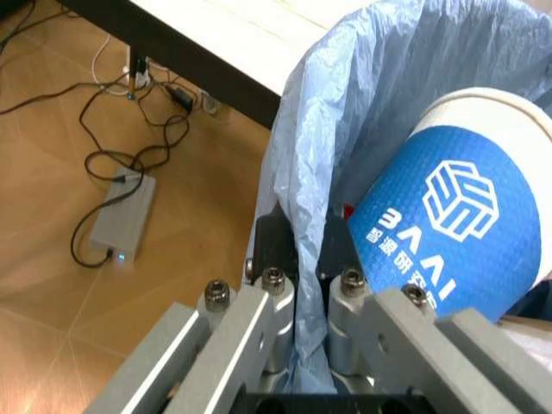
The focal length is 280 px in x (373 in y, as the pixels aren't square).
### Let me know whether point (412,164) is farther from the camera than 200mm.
Nope.

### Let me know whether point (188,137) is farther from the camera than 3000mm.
Nope.

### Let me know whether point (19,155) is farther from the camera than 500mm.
Yep.

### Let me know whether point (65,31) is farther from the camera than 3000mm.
Nope.

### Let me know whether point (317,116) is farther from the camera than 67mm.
Yep.

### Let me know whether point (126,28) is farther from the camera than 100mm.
Yep.

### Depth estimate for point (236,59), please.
From the viewpoint of this photo, point (236,59) is 265mm away.

